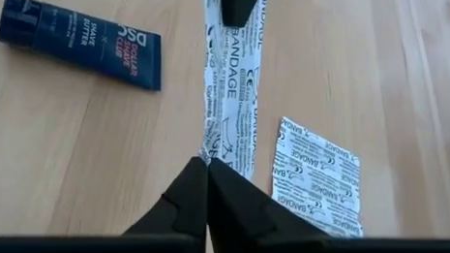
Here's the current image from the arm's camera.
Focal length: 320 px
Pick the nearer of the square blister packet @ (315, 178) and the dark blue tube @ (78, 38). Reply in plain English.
That's the dark blue tube.
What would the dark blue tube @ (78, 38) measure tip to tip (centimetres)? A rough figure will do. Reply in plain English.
Around 10 cm, longest side.
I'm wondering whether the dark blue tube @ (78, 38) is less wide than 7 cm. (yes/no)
Yes.
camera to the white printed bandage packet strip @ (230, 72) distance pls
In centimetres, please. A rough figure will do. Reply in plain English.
Its depth is about 12 cm.
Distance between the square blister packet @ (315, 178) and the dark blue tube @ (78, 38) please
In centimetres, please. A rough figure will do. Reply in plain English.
Somewhere around 21 cm.
